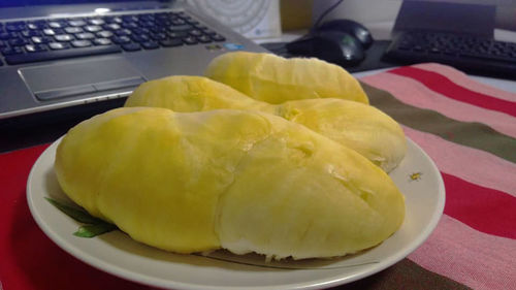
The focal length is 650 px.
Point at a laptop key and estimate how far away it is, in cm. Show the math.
Position in the image: (62, 54)
Endpoints: (5, 60), (120, 49)
Span in pixels = sqrt((120 - 5)^2 + (60 - 49)^2) = 116 px
Real span: about 9.2 cm
Distance = focal length * real span / span in pixels = 650 * 9.2 / 116 = 51.6 cm
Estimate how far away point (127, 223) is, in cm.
33.5
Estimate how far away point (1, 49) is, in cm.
51.8
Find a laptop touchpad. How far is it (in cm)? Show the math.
Position in the image: (81, 78)
Endpoints: (25, 82), (139, 73)
Span in pixels = sqrt((139 - 25)^2 + (82 - 73)^2) = 114 px
Real span: about 8.8 cm
Distance = focal length * real span / span in pixels = 650 * 8.8 / 114 = 50.2 cm
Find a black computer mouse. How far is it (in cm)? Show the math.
Position in the image: (329, 46)
Endpoints: (287, 43), (363, 52)
Span in pixels = sqrt((363 - 287)^2 + (52 - 43)^2) = 77 px
Real span: about 8.0 cm
Distance = focal length * real span / span in pixels = 650 * 8.0 / 77 = 67.5 cm
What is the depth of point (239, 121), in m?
0.344
